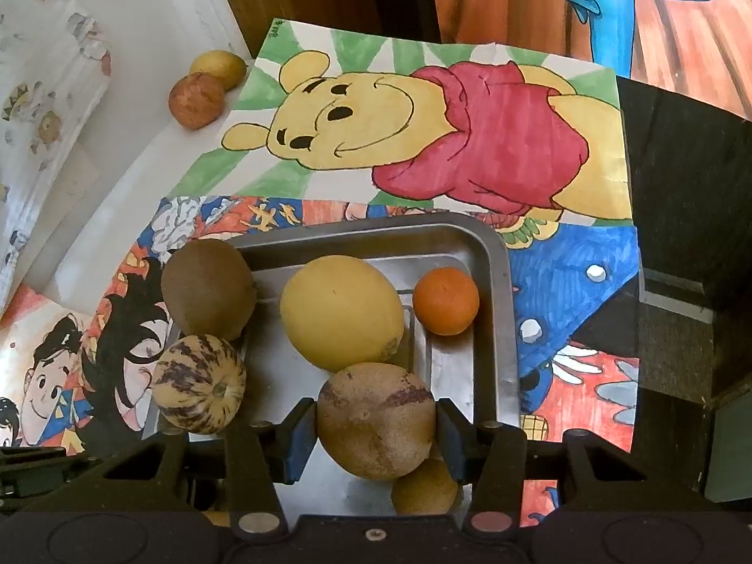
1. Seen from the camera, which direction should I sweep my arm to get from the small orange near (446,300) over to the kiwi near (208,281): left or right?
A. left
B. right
A
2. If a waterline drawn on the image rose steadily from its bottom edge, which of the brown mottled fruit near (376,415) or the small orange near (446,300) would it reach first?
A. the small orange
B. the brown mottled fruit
B
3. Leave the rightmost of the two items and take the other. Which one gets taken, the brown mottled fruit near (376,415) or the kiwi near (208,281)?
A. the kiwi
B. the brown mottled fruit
A
